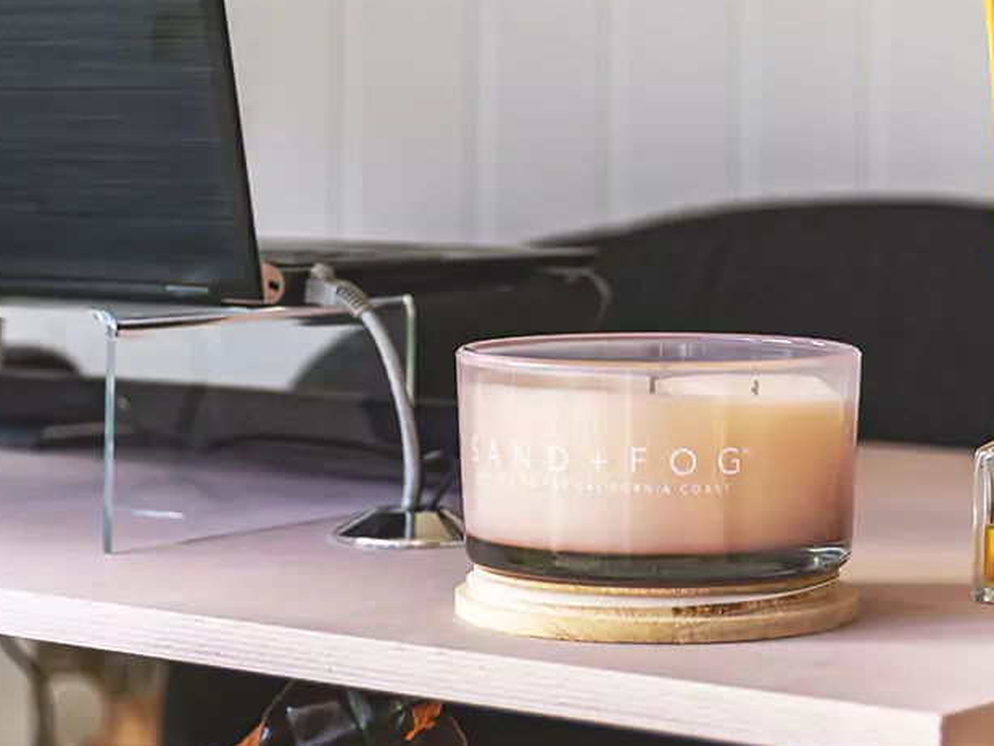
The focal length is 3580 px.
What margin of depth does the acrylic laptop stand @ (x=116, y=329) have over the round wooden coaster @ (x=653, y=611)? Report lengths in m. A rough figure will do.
roughly 0.2 metres
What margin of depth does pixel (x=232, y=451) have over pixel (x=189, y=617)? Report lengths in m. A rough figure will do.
roughly 0.4 metres
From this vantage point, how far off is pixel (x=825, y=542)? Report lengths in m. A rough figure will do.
roughly 1.4 metres
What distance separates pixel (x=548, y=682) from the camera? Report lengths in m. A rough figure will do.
roughly 1.3 metres
